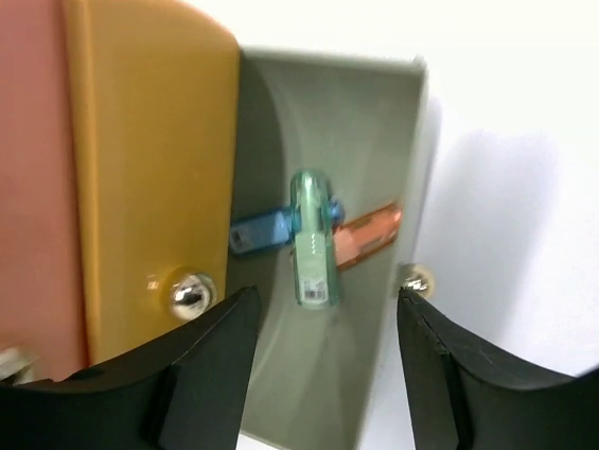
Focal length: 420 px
the round metal knob at x=194, y=293 separation from fingertips: 2.4 inches
